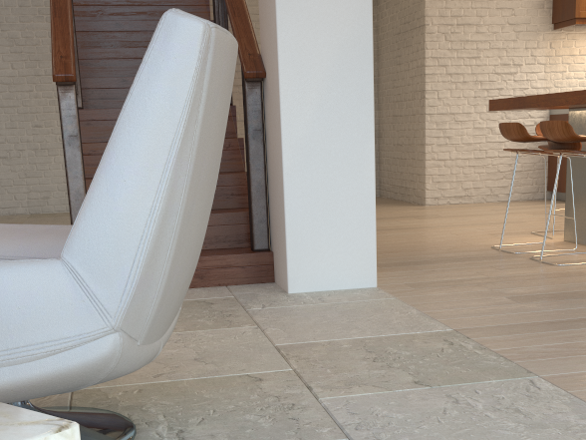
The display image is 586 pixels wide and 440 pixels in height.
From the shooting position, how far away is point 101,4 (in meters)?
6.18

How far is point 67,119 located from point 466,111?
5335 millimetres

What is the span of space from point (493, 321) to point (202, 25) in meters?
2.00

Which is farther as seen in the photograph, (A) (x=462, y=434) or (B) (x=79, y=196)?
(B) (x=79, y=196)

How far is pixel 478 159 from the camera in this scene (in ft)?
29.2

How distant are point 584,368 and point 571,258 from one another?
240 cm

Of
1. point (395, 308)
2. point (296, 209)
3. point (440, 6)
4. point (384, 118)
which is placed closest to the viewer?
point (395, 308)

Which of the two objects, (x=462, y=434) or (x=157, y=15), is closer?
(x=462, y=434)

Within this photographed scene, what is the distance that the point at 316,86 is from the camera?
4131 millimetres

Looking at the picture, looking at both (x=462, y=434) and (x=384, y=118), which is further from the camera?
(x=384, y=118)

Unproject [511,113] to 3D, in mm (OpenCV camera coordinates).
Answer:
(2193, -1050, 8916)

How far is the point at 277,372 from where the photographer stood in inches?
109

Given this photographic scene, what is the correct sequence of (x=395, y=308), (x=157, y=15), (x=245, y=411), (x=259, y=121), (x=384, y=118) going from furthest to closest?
(x=384, y=118), (x=157, y=15), (x=259, y=121), (x=395, y=308), (x=245, y=411)

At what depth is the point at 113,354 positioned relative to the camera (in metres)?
1.79

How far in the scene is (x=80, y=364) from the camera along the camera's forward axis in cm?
176

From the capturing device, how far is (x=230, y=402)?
8.07 ft

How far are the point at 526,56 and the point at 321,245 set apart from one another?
5455 millimetres

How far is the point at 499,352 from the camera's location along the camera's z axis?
2903 millimetres

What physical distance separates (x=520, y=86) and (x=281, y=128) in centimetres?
540

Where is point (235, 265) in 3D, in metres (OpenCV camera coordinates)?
(-0.29, 0.24, 4.48)

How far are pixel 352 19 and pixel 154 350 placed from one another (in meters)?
2.49

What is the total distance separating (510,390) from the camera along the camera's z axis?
2.46 meters

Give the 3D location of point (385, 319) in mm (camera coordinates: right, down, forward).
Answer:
(374, 403, 3506)
